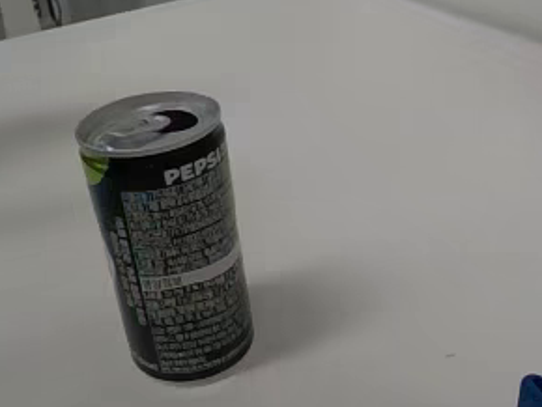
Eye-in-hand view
> Looking at the can, how wide is it?
around 0.049 metres
> how long is the can
around 0.113 metres
